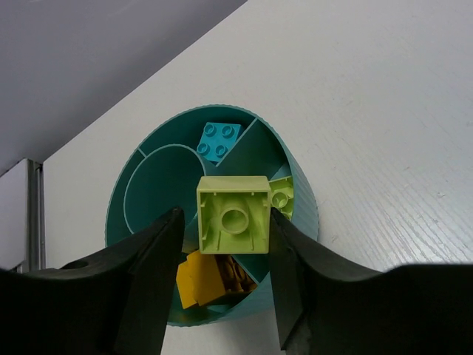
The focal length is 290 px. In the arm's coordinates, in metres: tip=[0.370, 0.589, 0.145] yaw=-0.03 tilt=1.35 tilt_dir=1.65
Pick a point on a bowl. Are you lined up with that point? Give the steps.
Bowl: pixel (307, 200)
Where the gripper would land, going straight down: (224, 214)
Offset right in the image ≈ 0.034 m
Offset up in the image ≈ 0.018 m
Image right, in the arm's axes = (cos(yaw), sin(yaw)) = (cos(-0.03), sin(-0.03)) = (1.000, -0.030)
Image up, in the arm's axes = (-sin(yaw), cos(yaw)) = (0.030, 1.000)
Move = offset right × image right + offset up × image up = 0.034 × (1.000, -0.030) + 0.018 × (0.030, 1.000) = (0.035, 0.017) m
Goal = tip + move = (0.370, 0.589) + (0.035, 0.017) = (0.405, 0.606) m
Length of the move = √(0.035² + 0.017²) = 0.039 m
Lined up (within 0.02 m)? 0.039 ≥ 0.02, so no
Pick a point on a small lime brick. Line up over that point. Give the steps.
Small lime brick: pixel (281, 196)
Where the gripper would land, going straight down: (224, 214)
Offset right in the image ≈ 0.013 m
Offset up in the image ≈ 0.031 m
Image right, in the arm's axes = (cos(yaw), sin(yaw)) = (cos(-0.03), sin(-0.03)) = (1.000, -0.030)
Image up, in the arm's axes = (-sin(yaw), cos(yaw)) = (0.030, 1.000)
Move = offset right × image right + offset up × image up = 0.013 × (1.000, -0.030) + 0.031 × (0.030, 1.000) = (0.014, 0.031) m
Goal = tip + move = (0.370, 0.589) + (0.014, 0.031) = (0.384, 0.620) m
Length of the move = √(0.014² + 0.031²) = 0.034 m
Already lined up (within 0.02 m)? 0.034 ≥ 0.02, so no
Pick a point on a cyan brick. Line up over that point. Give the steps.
Cyan brick: pixel (219, 140)
Where the gripper would land, going straight down: (224, 214)
Offset right in the image ≈ -0.024 m
Offset up in the image ≈ 0.071 m
Image right, in the arm's axes = (cos(yaw), sin(yaw)) = (cos(-0.03), sin(-0.03)) = (1.000, -0.030)
Image up, in the arm's axes = (-sin(yaw), cos(yaw)) = (0.030, 1.000)
Move = offset right × image right + offset up × image up = -0.024 × (1.000, -0.030) + 0.071 × (0.030, 1.000) = (-0.022, 0.072) m
Goal = tip + move = (0.370, 0.589) + (-0.022, 0.072) = (0.348, 0.661) m
Length of the move = √((-0.022)² + 0.072²) = 0.075 m
Already lined up (within 0.02 m)? 0.075 ≥ 0.02, so no
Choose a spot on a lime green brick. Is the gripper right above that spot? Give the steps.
Lime green brick: pixel (233, 214)
Where the gripper would land, going straight down: (224, 214)
Offset right in the image ≈ 0.008 m
Offset up in the image ≈ -0.004 m
Image right, in the arm's axes = (cos(yaw), sin(yaw)) = (cos(-0.03), sin(-0.03)) = (1.000, -0.030)
Image up, in the arm's axes = (-sin(yaw), cos(yaw)) = (0.030, 1.000)
Move = offset right × image right + offset up × image up = 0.008 × (1.000, -0.030) + (-0.004) × (0.030, 1.000) = (0.008, -0.004) m
Goal = tip + move = (0.370, 0.589) + (0.008, -0.004) = (0.378, 0.585) m
Length of the move = √(0.008² + (-0.004)²) = 0.009 m
Lined up (within 0.02 m)? 0.009 < 0.02, so yes
